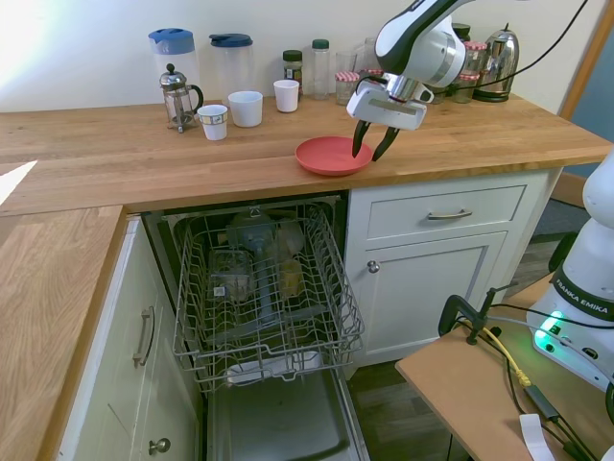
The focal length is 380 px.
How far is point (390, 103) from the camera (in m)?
0.864
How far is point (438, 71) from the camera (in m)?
0.714
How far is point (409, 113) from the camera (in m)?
0.897
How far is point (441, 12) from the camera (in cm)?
60.8
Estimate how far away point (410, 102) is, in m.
0.870
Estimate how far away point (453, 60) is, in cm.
70.6
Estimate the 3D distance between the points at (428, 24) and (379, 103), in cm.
23.4
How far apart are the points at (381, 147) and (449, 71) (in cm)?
27.0
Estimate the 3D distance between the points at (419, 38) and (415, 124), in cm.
28.5
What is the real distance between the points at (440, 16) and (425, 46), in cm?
6.8
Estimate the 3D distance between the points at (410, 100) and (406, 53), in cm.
20.3
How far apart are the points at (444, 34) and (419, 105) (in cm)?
19.0
